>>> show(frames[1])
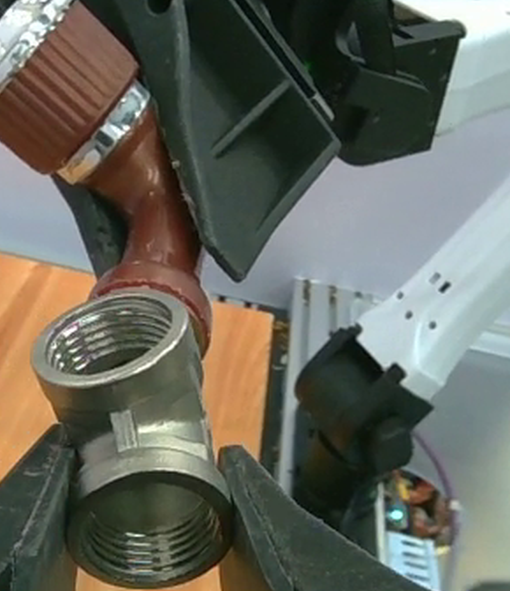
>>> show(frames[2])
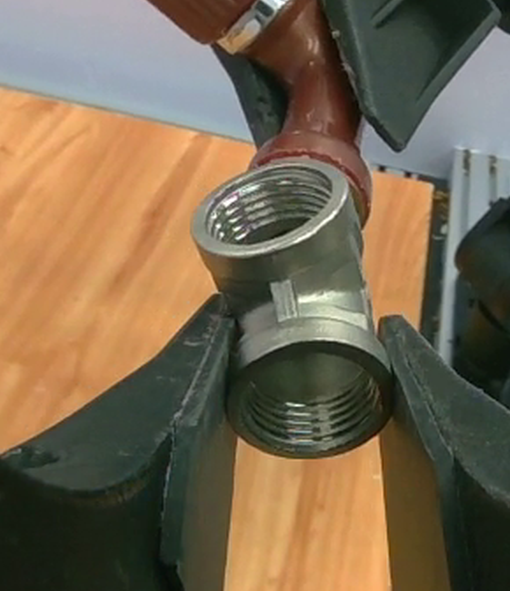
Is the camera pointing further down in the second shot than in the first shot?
yes

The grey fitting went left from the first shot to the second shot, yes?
no

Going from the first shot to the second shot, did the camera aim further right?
no

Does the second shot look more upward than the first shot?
no

